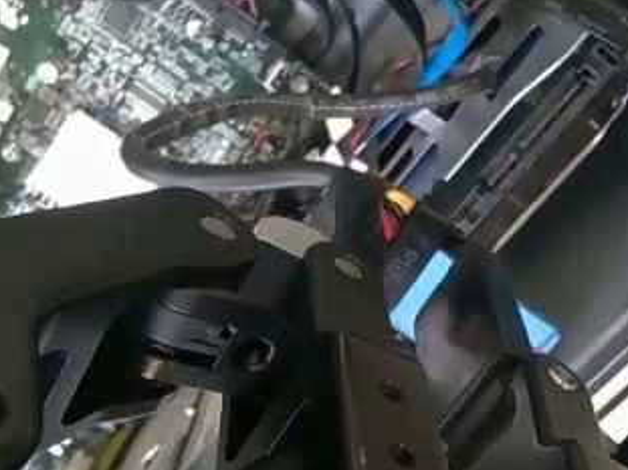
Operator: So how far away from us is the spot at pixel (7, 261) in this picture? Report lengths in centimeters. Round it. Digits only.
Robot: 9
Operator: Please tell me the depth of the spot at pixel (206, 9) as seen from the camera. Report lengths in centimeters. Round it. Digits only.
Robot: 32
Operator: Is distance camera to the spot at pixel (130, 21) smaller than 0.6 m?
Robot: yes
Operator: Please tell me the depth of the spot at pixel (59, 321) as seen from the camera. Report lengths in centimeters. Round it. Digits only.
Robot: 9
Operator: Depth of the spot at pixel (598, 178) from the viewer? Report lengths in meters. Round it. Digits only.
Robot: 0.29
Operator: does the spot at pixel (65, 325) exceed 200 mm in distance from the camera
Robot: no
